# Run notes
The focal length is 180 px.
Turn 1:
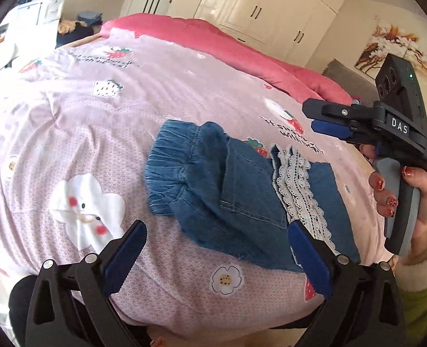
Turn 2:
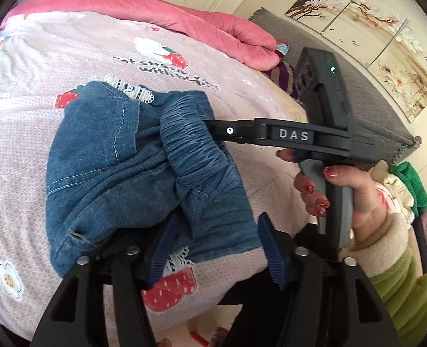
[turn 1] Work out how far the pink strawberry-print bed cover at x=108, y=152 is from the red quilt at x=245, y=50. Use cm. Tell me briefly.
Best guess: 75.1 cm.
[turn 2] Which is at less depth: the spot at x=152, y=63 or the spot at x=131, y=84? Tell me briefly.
Should be the spot at x=131, y=84.
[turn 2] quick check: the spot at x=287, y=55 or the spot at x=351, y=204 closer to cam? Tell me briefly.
The spot at x=351, y=204 sits closer.
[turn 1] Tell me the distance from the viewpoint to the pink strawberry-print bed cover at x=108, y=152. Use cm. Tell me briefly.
Roughly 17.5 cm.
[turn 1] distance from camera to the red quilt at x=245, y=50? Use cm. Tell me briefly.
It's about 63.8 cm away.
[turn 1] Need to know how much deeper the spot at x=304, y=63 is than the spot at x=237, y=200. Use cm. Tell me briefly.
About 211.0 cm.
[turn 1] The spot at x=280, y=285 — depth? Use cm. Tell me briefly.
About 16.3 cm from the camera.
